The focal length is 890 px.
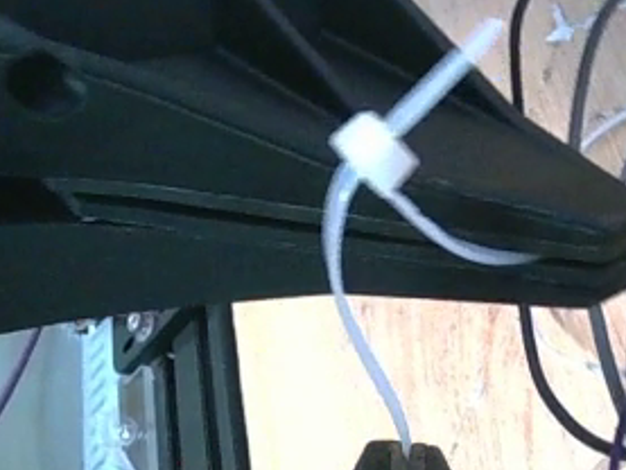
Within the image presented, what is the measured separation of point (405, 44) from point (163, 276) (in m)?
0.056

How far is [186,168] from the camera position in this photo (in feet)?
0.408

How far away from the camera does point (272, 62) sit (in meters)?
0.146

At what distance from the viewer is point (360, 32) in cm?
16.0

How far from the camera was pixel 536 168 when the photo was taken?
0.408ft

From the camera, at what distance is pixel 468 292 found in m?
0.124

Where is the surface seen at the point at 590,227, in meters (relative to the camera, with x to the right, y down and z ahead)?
(0.037, -0.001, 0.115)

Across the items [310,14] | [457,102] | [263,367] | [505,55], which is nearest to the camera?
[457,102]

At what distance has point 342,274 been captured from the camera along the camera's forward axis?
126 mm

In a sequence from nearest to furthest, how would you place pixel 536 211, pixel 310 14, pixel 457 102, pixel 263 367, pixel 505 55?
pixel 536 211 < pixel 457 102 < pixel 310 14 < pixel 505 55 < pixel 263 367

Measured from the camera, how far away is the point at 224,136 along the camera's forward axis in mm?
122

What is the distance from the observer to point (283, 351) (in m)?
0.345

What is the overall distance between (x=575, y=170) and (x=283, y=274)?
0.044 metres

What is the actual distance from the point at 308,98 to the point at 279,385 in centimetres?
21.6

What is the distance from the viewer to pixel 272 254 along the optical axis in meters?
0.128

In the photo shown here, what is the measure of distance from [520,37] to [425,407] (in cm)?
12.2

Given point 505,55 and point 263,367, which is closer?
point 505,55

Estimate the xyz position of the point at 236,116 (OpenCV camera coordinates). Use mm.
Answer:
(-10, -15, 122)

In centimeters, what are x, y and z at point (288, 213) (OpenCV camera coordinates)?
(-0.3, -0.3, 12.4)

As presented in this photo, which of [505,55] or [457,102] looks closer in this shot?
[457,102]

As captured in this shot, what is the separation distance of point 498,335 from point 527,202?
0.470 feet

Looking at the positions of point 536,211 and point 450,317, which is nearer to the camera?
point 536,211

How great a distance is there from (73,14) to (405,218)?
0.199 ft
